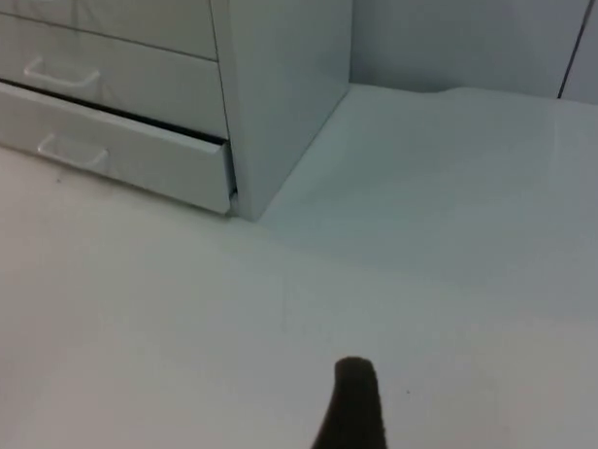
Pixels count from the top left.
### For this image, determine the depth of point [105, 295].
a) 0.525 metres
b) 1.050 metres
a)

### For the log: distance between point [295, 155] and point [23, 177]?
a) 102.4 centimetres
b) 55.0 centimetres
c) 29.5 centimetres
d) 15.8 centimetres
c)

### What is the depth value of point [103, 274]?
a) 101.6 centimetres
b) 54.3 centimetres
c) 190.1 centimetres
b)

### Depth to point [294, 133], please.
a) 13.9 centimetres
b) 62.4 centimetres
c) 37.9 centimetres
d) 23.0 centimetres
b)

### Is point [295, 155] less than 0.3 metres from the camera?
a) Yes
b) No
b)

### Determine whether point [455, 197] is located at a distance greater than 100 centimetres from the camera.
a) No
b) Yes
a)

